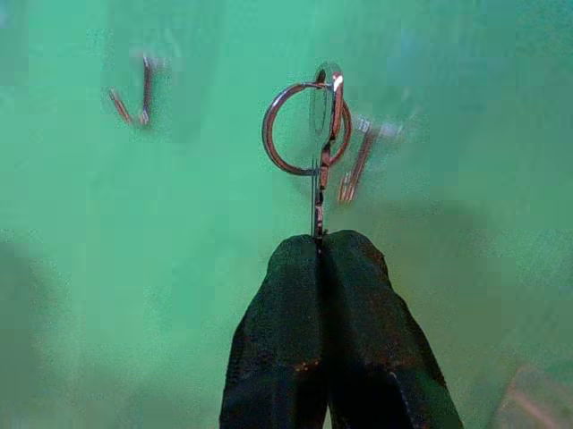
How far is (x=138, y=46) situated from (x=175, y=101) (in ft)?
0.090

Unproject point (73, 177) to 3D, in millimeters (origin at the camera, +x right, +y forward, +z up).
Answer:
(-103, 175, 16)

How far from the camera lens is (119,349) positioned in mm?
191

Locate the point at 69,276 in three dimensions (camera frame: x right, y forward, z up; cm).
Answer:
(-11.7, 19.3, -3.6)

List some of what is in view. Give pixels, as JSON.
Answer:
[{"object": "keys", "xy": [309, 130]}]

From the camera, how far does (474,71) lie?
103 millimetres

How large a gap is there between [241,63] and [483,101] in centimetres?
8.0

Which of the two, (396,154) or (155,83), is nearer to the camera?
(396,154)

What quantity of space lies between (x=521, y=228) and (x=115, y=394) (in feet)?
0.705

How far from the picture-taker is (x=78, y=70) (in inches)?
6.22

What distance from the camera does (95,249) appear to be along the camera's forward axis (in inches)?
7.09

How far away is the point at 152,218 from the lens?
161 millimetres

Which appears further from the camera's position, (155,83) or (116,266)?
(116,266)

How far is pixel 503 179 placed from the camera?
106 millimetres

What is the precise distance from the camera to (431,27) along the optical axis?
0.344 feet

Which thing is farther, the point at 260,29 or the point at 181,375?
the point at 181,375

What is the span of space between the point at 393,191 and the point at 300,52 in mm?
55

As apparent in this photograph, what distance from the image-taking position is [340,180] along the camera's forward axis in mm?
122
